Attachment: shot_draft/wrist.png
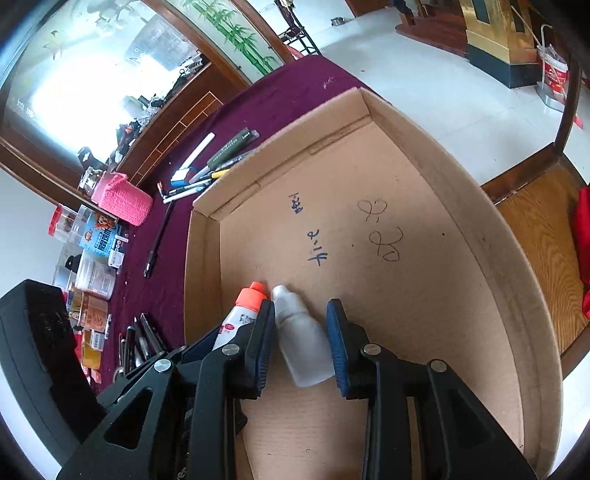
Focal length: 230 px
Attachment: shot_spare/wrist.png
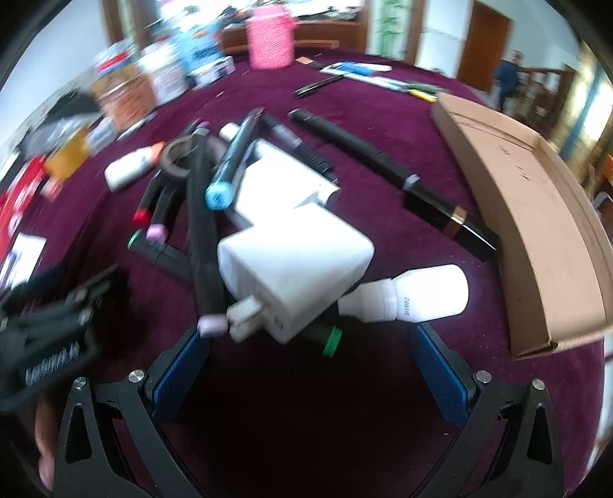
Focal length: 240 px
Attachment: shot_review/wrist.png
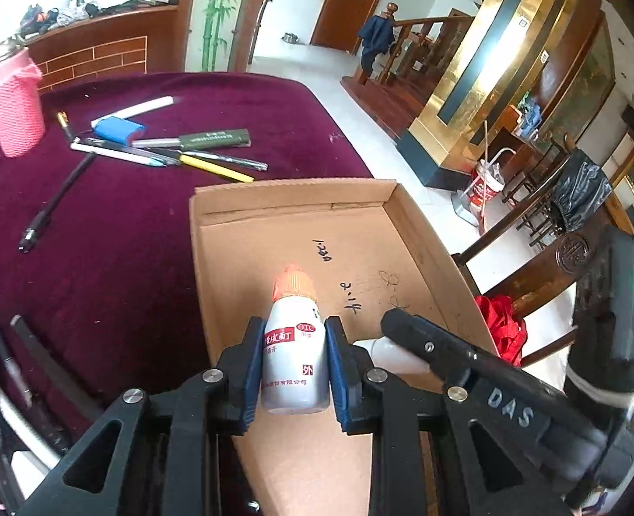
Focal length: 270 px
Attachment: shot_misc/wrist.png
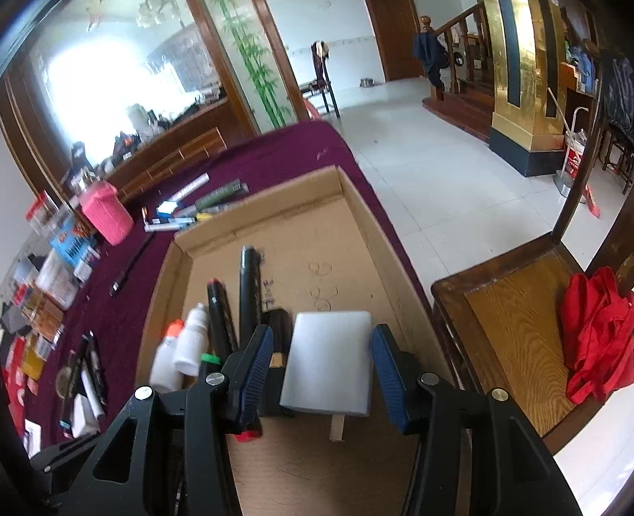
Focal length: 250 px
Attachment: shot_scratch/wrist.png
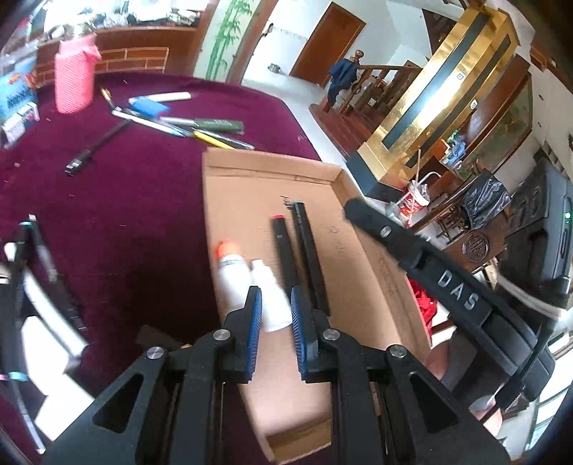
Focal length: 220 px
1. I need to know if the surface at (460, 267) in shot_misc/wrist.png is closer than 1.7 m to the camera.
Yes.
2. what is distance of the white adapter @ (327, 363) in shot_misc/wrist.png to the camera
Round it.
Around 0.12 m.
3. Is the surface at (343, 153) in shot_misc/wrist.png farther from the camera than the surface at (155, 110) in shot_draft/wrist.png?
No.
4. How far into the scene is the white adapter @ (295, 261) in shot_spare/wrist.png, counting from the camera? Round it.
Around 0.08 m.
